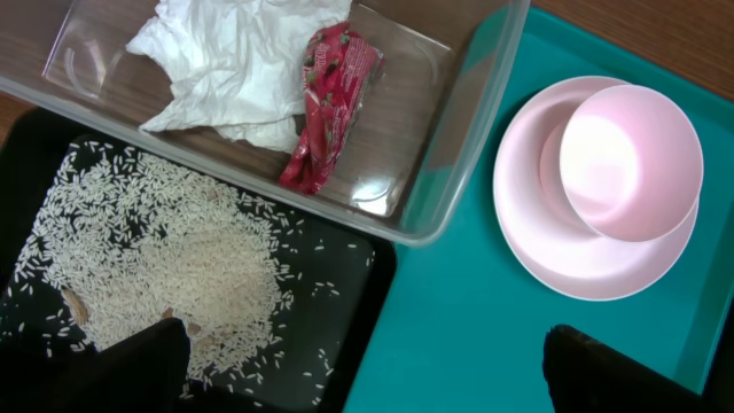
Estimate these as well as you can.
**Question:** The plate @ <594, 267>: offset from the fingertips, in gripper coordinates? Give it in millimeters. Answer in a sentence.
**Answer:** It's 197 millimeters to the right, 117 millimeters down and 196 millimeters forward in the gripper's frame.

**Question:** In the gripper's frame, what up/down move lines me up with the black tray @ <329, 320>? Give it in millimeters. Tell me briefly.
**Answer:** You'd move 141 millimeters down.

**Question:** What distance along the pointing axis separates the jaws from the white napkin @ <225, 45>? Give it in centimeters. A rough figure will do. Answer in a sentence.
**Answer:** The along-axis distance from the fingertips to the white napkin @ <225, 45> works out to 21 centimeters.

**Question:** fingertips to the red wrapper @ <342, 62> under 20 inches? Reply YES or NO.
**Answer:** YES.

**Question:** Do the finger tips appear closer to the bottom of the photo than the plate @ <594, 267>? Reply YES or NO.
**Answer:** YES.

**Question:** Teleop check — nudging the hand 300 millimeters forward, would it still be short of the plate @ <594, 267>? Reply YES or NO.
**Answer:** NO.

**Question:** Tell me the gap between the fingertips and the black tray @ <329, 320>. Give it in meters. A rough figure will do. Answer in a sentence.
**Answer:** Right now, the black tray @ <329, 320> is 0.21 meters from the gripper tips.

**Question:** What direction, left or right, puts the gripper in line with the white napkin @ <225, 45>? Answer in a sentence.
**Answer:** In the photo, the white napkin @ <225, 45> is found to the left of the gripper.

